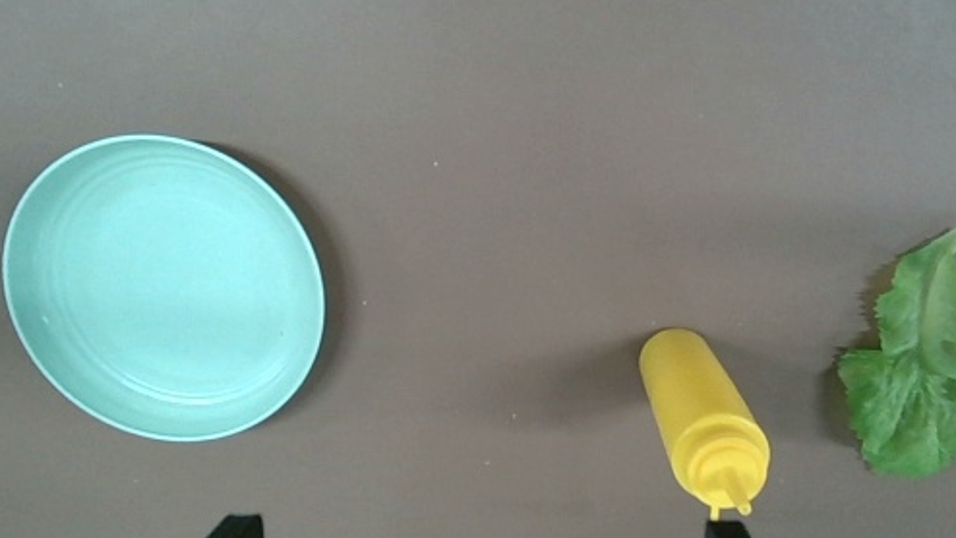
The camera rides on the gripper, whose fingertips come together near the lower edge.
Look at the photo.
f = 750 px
> To aim straight at the mint-green plate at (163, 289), how far up or down in the tool frame should the gripper travel?
7 millimetres up in the wrist view.
> How far do I need to slide sideways to line up with the mint-green plate?
I'd say 230 millimetres left.
> How much do the fingers need to go left or right to get in line with the green lettuce leaf?
About 271 millimetres right, I think.
> How far must the jaws travel forward to reach the level of the green lettuce leaf?
320 millimetres ahead.
> Should the TCP slide left or right to align with the yellow squeeze bottle?
The answer is right.
> Give the along-axis distance from the fingertip plane to the yellow squeeze bottle.
Approximately 184 millimetres.
